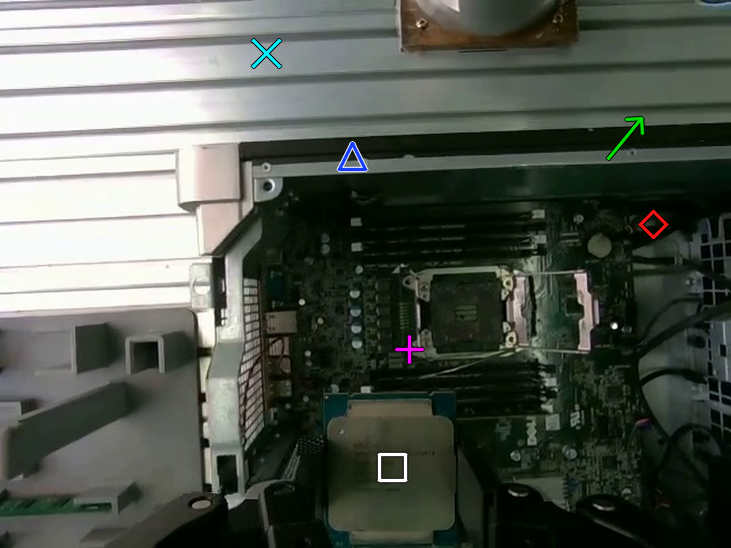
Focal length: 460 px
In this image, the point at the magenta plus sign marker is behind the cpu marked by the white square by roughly 22 cm.
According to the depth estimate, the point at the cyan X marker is 41 cm from the camera.
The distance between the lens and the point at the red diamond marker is 39 cm.
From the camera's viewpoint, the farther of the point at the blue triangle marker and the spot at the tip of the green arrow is the spot at the tip of the green arrow.
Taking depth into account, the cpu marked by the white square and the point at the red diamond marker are 36 cm apart.
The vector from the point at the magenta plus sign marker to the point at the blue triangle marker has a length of 19 cm.
